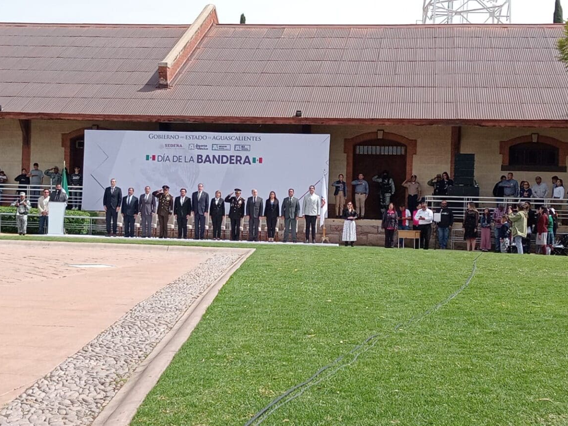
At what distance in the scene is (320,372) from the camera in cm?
613

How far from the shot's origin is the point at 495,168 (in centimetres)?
2558

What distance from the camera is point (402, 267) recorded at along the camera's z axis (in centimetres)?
1329

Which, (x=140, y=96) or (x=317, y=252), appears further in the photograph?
(x=140, y=96)

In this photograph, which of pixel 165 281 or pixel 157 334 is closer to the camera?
pixel 157 334

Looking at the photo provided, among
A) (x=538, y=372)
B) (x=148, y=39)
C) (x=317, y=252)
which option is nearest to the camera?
(x=538, y=372)

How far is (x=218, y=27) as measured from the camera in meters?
33.5

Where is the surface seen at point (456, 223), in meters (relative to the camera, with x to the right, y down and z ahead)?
(5.19, 0.30, 23.49)

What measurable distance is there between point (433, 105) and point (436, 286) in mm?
15237

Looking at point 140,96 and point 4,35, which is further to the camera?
point 4,35

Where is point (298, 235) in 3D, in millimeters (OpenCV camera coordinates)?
(458, 710, 24484)

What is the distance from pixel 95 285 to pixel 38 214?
1386 centimetres

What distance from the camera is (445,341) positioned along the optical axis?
7271 millimetres

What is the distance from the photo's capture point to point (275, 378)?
19.7 ft

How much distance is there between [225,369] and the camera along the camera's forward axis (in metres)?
6.28

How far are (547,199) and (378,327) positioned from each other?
16746 millimetres

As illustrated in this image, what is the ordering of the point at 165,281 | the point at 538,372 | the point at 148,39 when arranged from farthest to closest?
the point at 148,39 → the point at 165,281 → the point at 538,372

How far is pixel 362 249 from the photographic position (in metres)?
18.3

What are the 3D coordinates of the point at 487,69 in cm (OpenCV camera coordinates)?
(726, -511, 2781)

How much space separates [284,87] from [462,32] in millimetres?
8512

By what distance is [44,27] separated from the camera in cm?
3372

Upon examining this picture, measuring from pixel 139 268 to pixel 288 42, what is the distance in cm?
1941

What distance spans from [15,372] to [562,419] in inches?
168
